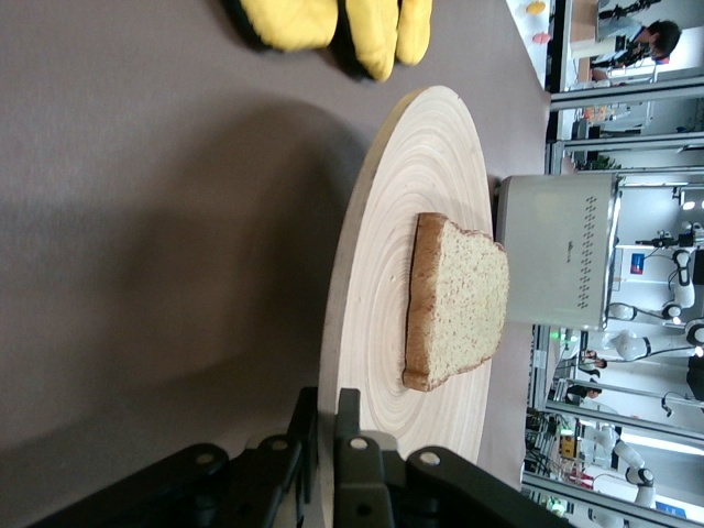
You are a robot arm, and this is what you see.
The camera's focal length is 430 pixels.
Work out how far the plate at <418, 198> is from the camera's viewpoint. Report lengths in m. Its depth is about 0.256 m.
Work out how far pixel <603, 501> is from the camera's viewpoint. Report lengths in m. Its depth is about 1.277 m.
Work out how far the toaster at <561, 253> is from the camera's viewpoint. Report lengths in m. Its depth is about 0.655 m.
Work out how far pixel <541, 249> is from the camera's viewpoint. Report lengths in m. Its depth is about 0.670 m.
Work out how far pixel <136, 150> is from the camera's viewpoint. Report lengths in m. Its depth is about 0.161 m.
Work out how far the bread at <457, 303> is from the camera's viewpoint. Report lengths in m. Its depth is about 0.282 m.
